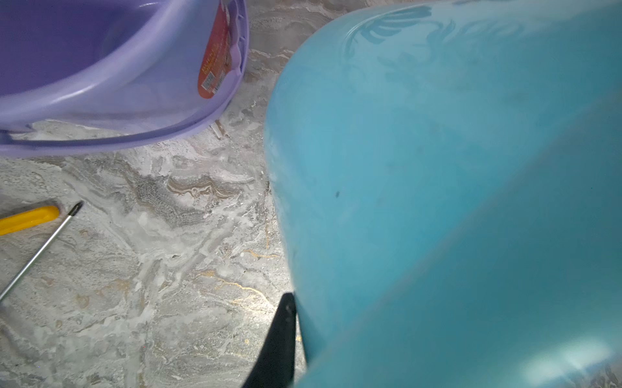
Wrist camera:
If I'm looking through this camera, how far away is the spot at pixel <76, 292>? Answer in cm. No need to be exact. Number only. 25
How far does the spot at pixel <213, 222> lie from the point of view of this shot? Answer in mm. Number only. 263
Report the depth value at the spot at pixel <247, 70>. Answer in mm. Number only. 272
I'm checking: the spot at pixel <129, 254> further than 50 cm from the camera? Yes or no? No.
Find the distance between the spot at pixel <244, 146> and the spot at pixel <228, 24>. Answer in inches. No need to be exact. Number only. 5
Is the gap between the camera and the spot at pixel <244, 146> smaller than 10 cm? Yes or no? No.
